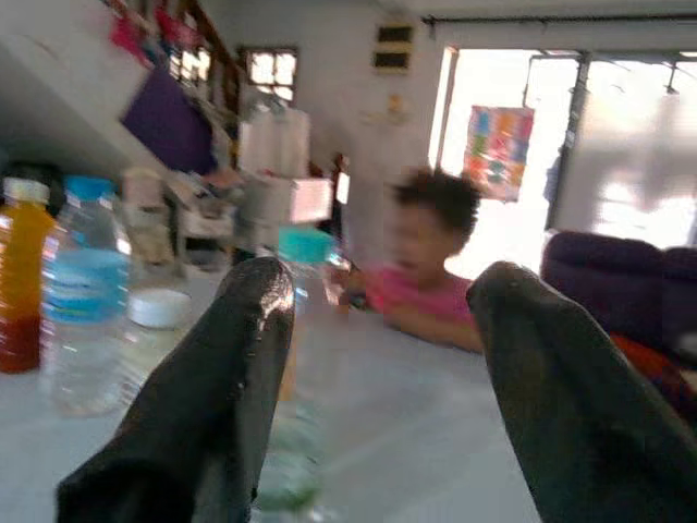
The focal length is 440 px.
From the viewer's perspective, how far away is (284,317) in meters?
0.086

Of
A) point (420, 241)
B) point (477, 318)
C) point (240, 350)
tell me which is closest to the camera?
point (240, 350)

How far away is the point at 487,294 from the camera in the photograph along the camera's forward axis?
0.093m

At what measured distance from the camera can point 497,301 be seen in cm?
8.8

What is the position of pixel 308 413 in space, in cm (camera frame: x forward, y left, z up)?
(23.7, 2.1, -8.3)

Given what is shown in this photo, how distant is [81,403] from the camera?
14.83 inches

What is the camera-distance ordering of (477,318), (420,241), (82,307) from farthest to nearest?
(420,241) > (82,307) > (477,318)

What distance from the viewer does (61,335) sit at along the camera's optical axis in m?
0.362

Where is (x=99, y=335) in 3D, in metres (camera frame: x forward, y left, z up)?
(0.372, 0.212, -0.064)

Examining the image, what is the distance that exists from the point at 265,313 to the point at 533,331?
0.146 ft

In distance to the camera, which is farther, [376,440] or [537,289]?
[376,440]

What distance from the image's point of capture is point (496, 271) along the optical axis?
0.095 metres

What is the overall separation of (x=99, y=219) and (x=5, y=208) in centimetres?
13.6

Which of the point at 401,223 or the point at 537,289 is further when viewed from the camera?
the point at 401,223

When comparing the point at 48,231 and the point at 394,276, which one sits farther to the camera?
the point at 394,276

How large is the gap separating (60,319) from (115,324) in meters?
0.041

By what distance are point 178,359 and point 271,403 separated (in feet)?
0.074

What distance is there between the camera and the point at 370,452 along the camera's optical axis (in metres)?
0.397

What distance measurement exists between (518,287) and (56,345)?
0.399m

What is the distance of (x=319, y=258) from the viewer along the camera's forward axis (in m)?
0.249

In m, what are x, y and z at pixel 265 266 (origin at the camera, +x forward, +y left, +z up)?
(0.091, 0.017, -0.001)

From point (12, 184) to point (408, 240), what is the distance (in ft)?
2.013

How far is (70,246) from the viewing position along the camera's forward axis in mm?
353
